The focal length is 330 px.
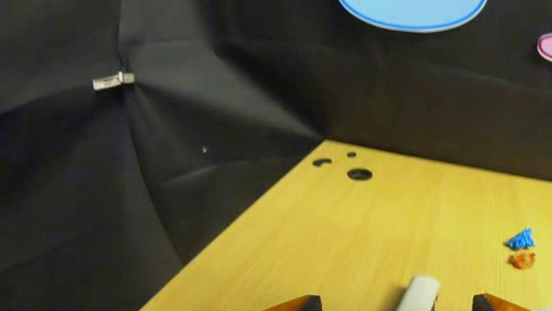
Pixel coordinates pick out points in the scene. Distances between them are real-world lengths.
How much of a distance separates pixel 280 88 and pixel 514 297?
2.064 feet

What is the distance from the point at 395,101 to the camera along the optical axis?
585 millimetres

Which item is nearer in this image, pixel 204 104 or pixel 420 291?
pixel 420 291

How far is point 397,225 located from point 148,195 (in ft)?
1.75

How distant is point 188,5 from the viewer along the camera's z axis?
24.75 inches

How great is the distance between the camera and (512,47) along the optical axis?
1.306 feet

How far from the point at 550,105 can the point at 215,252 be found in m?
0.64

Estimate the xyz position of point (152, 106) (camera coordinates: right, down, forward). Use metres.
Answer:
(-0.275, -0.114, 0.652)

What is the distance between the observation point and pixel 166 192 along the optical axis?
0.71 meters

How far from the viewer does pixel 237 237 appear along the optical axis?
19.44 inches

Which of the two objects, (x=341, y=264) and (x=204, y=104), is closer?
(x=341, y=264)

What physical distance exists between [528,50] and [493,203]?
34.0 centimetres

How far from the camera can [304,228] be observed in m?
0.50

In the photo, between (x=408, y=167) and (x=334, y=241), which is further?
(x=408, y=167)

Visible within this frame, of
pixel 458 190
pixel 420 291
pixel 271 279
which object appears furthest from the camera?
pixel 458 190

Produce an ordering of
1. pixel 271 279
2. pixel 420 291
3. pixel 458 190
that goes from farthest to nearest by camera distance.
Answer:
pixel 458 190
pixel 271 279
pixel 420 291

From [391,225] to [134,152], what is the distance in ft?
1.79

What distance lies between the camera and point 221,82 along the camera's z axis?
704 millimetres

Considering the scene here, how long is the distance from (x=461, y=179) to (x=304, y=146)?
0.38 m

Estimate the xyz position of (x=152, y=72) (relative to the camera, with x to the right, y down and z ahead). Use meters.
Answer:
(-0.279, -0.192, 0.634)

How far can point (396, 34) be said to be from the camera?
0.50 m

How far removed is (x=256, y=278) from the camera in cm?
40.8

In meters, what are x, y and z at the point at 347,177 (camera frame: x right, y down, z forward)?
(0.146, 0.053, 0.643)
